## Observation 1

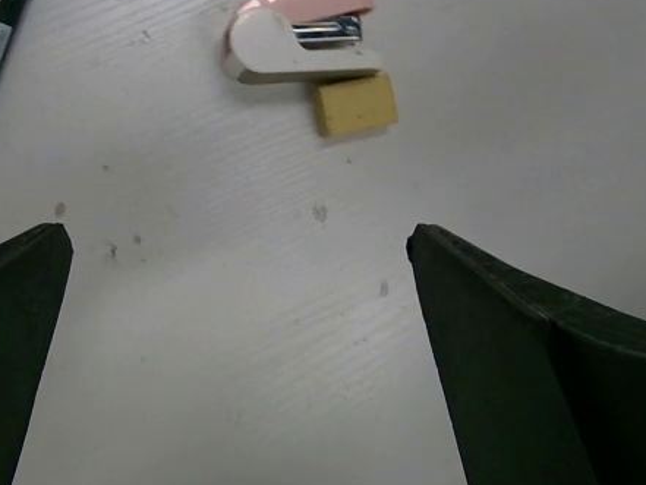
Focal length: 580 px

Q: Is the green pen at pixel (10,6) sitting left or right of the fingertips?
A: left
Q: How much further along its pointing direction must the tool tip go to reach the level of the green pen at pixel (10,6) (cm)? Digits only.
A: 10.5
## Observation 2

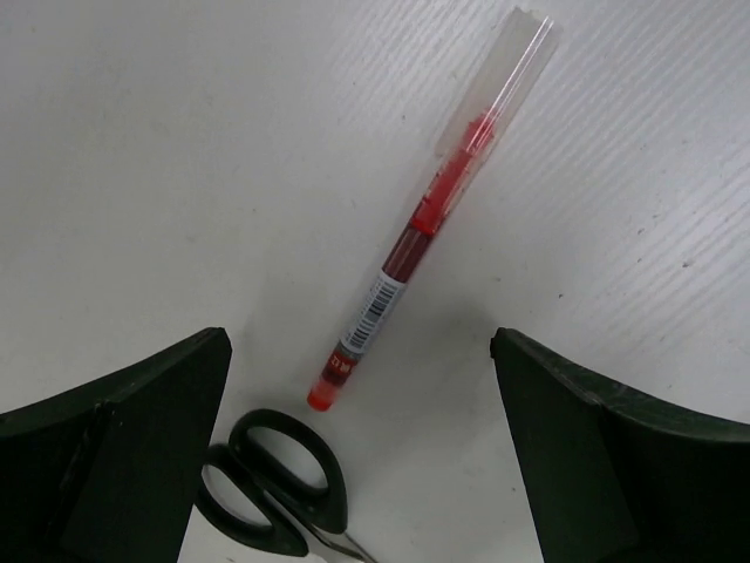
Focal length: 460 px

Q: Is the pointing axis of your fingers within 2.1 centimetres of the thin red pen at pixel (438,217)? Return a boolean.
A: false
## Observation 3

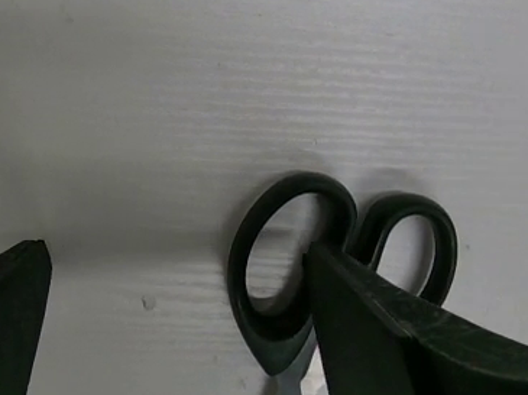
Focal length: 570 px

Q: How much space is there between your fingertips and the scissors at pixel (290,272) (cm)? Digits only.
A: 3.4
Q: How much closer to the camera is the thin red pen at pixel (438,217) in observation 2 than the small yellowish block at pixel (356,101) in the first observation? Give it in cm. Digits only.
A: 10.2
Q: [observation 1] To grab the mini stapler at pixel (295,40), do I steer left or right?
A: right
